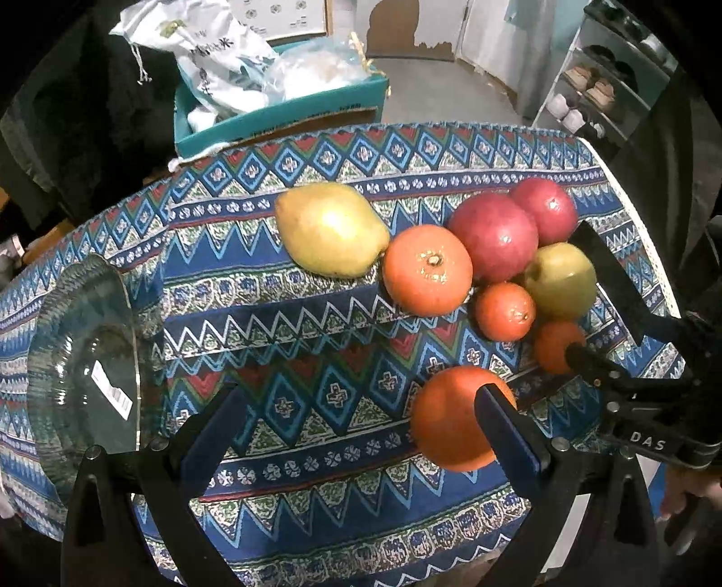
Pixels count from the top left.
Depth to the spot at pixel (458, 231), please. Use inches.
7.2 in.
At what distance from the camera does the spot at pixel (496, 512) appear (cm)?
13.4 cm.
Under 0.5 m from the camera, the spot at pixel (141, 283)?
Yes.
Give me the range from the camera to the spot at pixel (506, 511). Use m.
0.133 m.
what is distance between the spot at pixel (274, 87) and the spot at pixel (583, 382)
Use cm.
56.2 cm.
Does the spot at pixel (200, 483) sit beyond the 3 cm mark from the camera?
Yes.
